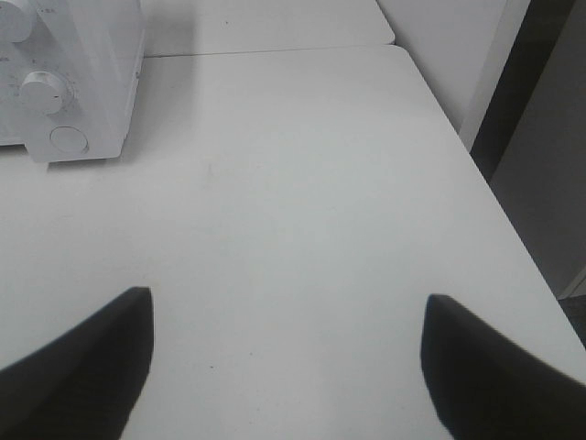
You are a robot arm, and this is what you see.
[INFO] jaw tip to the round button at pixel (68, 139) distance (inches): 17.6
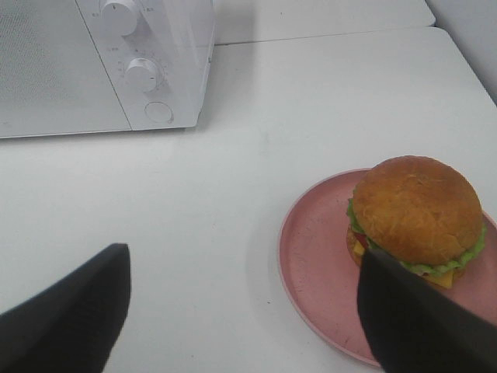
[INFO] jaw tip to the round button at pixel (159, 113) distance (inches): 17.0
